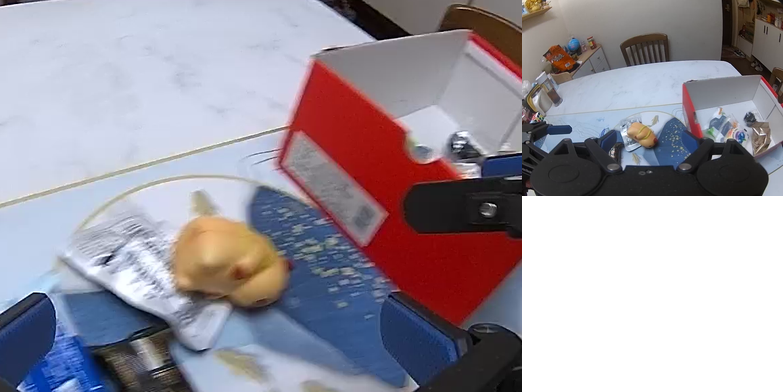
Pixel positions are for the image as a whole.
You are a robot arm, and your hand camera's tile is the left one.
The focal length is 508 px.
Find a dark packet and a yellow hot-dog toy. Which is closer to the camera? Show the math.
Dark packet: at (153, 385), depth ≈ 23.8 cm
Yellow hot-dog toy: at (227, 260), depth ≈ 28.0 cm
Comparison: 23.8 < 28.0
Closer to the camera: dark packet
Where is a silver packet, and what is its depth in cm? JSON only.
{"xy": [137, 263], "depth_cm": 31.0}
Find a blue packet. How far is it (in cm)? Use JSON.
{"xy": [65, 382], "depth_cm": 23.2}
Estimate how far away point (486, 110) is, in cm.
52.1
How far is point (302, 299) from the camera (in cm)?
33.5
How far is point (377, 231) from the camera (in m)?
0.359
